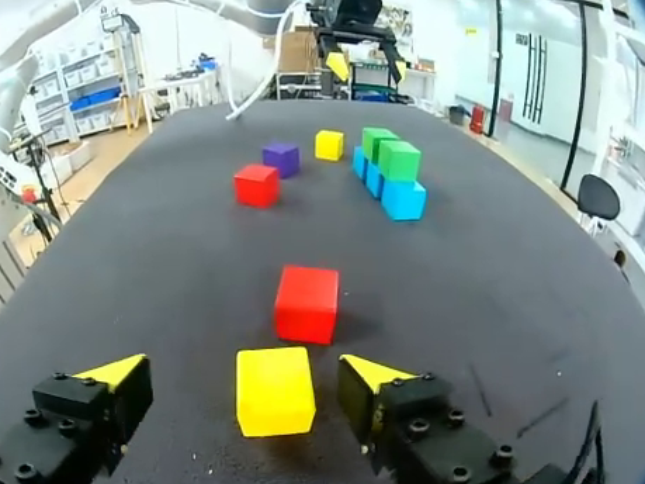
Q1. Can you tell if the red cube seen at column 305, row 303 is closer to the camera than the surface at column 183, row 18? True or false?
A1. True

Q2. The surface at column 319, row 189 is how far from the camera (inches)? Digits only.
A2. 12.0

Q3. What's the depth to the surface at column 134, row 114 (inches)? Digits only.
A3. 133.6

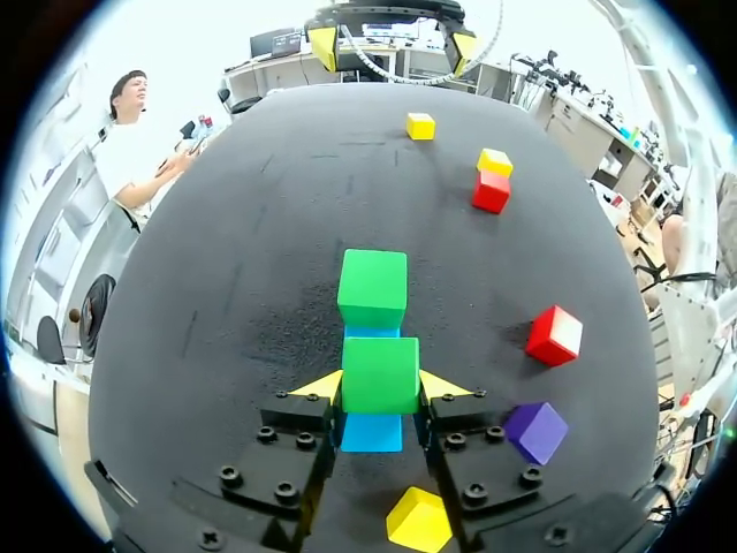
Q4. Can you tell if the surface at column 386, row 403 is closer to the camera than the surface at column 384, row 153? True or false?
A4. True

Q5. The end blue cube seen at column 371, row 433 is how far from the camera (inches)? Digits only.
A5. 4.0

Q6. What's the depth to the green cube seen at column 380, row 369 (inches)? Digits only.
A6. 3.4

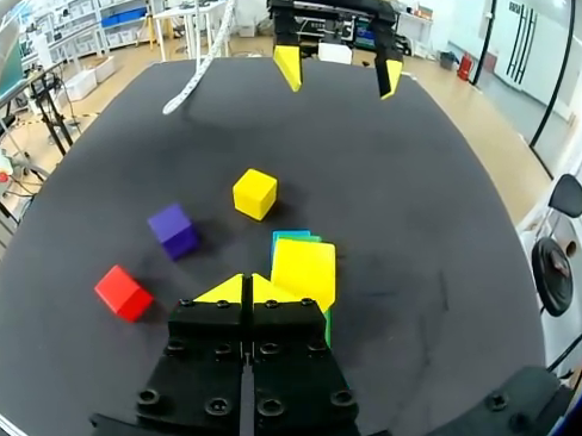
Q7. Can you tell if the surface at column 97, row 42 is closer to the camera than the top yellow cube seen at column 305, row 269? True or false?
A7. False

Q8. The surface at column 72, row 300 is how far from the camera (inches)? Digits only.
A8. 6.2

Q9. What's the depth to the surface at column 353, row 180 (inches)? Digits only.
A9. 11.0

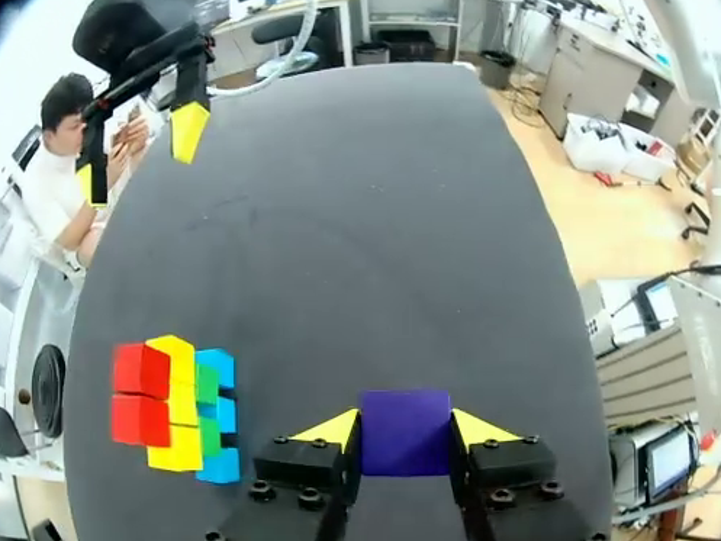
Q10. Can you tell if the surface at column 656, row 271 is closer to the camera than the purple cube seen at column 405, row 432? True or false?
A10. False

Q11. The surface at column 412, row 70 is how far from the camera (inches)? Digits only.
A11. 19.9

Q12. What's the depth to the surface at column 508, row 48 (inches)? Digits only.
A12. 69.8

